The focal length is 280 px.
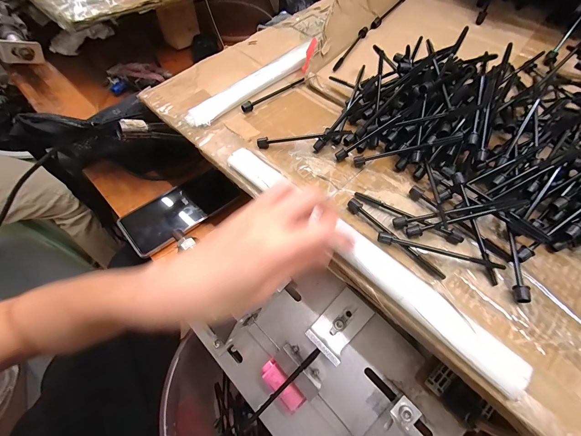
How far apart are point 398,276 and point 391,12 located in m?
0.411

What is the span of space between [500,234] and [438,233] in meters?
0.058

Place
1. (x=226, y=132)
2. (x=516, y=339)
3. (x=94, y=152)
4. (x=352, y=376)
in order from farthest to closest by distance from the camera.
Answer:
1. (x=94, y=152)
2. (x=226, y=132)
3. (x=352, y=376)
4. (x=516, y=339)

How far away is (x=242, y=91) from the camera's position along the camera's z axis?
1.133 ft

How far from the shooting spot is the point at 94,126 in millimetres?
356

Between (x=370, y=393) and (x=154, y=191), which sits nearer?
(x=370, y=393)

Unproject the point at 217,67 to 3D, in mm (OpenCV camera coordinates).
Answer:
(-102, -210, 391)

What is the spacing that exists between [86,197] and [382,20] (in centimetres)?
60.9

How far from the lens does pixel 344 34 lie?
382 millimetres

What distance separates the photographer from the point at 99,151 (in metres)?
0.403

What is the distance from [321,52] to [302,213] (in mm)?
277

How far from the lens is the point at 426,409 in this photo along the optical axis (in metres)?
0.259

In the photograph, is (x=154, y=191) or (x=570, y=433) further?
(x=154, y=191)

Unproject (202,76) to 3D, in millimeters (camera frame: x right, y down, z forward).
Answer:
(-118, -190, 377)

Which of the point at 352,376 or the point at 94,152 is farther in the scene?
the point at 94,152

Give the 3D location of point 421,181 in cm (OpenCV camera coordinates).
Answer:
(13.3, -3.7, 28.4)

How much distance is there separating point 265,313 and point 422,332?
16.5 centimetres

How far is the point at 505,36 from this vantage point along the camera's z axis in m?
0.384

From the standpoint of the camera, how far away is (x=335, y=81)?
1.126ft

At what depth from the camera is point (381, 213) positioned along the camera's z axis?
0.868 ft

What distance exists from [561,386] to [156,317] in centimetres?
27.4

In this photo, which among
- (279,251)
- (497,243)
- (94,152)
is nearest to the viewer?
(279,251)

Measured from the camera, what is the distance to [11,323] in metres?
0.244
